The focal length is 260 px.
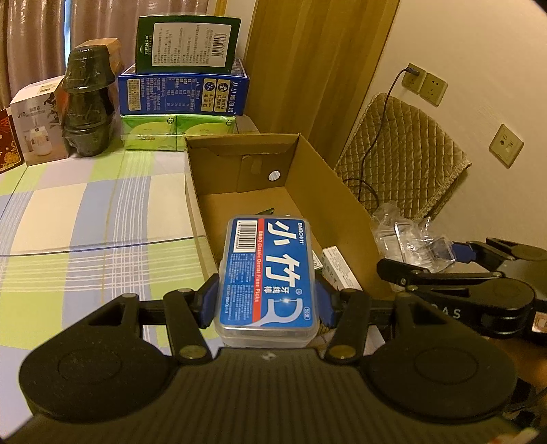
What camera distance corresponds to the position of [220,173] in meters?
0.451

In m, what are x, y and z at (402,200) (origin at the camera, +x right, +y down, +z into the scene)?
(0.417, -0.051, 0.713)

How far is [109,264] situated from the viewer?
13.17 inches

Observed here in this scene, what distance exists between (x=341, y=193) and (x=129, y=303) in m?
0.340

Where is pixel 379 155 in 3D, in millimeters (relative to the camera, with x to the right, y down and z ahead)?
(375, -208, 785)

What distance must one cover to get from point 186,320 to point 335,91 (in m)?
0.922

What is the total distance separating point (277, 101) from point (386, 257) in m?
0.703

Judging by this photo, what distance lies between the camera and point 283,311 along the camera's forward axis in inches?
4.74

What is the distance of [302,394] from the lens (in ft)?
0.150

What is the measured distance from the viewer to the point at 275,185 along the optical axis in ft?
1.737

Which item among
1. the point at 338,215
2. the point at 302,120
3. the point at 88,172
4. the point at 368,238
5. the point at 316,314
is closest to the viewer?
the point at 316,314

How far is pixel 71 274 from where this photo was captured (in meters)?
0.302

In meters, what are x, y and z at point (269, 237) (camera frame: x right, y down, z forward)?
(0.000, 0.012, 0.155)

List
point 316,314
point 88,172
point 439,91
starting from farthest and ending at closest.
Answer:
1. point 439,91
2. point 88,172
3. point 316,314

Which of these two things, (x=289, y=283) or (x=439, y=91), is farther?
(x=439, y=91)

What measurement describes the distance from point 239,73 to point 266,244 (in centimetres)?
47.6

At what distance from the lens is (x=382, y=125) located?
0.759m

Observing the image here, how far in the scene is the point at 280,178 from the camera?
521 mm

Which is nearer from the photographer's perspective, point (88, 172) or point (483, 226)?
point (88, 172)

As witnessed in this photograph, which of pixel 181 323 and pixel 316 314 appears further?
pixel 316 314

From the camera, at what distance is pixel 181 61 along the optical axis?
1.369ft

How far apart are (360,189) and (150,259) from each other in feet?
2.431

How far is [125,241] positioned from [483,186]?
0.854m
